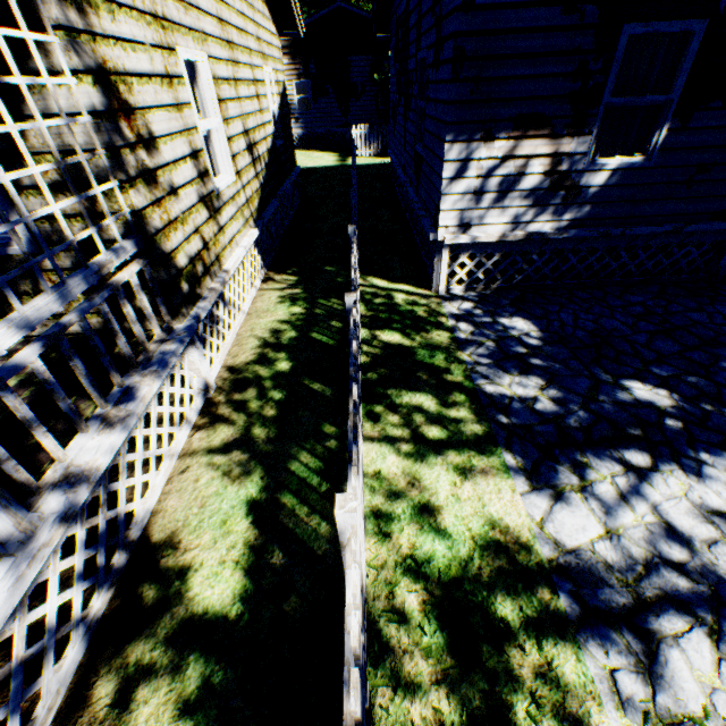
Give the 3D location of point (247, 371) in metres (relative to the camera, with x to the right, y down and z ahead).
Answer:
(-1.62, 0.12, 5.10)

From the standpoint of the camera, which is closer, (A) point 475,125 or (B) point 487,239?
(A) point 475,125

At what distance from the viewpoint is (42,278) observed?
2.40 m

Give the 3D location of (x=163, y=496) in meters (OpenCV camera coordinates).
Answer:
(-1.96, 1.31, 3.57)

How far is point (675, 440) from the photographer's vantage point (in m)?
3.81

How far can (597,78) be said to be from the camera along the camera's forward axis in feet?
15.7

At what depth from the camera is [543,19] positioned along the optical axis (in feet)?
14.5

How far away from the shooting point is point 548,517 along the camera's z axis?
321 cm

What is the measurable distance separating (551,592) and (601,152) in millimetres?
6167

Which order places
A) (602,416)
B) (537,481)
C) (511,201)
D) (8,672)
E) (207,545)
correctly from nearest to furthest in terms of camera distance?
(8,672) < (207,545) < (537,481) < (602,416) < (511,201)

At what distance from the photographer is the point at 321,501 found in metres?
3.44

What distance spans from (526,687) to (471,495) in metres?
1.38

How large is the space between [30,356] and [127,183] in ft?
5.95

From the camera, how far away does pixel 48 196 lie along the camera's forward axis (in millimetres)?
2471

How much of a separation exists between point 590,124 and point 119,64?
570 centimetres

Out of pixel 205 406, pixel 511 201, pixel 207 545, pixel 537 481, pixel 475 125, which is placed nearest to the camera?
pixel 207 545

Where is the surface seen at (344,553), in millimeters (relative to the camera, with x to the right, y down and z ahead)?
(-114, 1159, 2215)

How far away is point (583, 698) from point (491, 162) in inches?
234

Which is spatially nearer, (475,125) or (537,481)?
(537,481)

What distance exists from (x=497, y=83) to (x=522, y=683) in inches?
249

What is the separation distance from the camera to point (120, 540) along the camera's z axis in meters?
3.03

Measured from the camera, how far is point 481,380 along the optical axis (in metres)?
4.71
